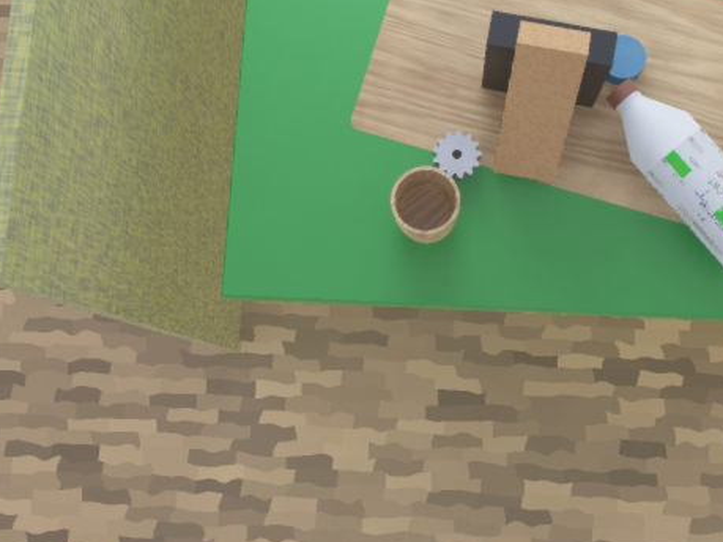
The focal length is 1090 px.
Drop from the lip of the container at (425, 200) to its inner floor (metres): 0.071
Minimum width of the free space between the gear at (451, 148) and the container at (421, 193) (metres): 0.011
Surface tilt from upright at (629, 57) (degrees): 90
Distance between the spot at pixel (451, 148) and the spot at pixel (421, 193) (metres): 0.050
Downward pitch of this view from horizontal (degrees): 82
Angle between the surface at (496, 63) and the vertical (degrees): 0
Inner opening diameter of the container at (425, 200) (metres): 0.054
